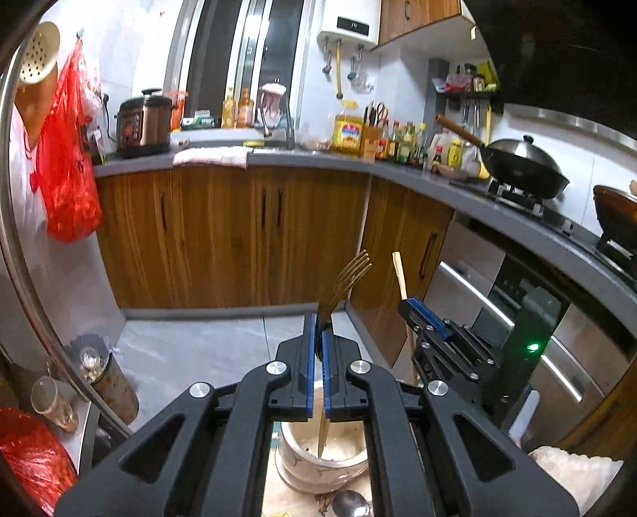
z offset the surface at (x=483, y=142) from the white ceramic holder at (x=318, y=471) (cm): 39.0
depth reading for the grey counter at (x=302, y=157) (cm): 84.4
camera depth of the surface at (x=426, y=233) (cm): 67.1
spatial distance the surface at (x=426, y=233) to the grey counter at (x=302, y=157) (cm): 51.1
